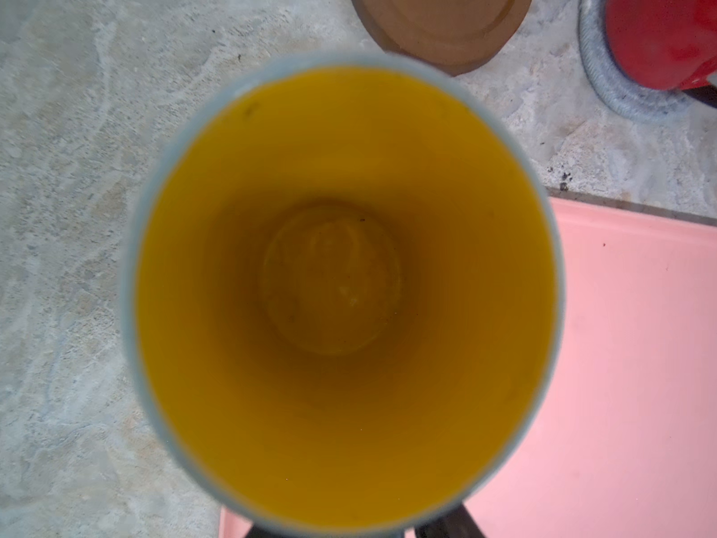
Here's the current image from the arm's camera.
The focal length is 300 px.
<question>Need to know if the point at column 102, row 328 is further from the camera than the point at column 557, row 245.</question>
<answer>yes</answer>
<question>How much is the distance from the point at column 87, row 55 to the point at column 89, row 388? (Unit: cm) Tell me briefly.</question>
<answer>My estimate is 15.7 centimeters.</answer>
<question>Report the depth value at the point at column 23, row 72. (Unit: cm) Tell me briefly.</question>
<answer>About 15.3 centimeters from the camera.</answer>
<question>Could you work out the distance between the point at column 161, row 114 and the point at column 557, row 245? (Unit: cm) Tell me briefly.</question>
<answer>Roughly 18.8 centimeters.</answer>
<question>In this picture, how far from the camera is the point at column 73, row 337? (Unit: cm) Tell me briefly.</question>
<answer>The point at column 73, row 337 sits about 15.7 centimeters away.</answer>
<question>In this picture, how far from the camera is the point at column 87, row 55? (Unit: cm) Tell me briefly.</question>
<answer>The point at column 87, row 55 sits about 15.7 centimeters away.</answer>
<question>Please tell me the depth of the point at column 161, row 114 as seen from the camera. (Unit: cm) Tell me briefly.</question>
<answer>Around 16.2 centimeters.</answer>
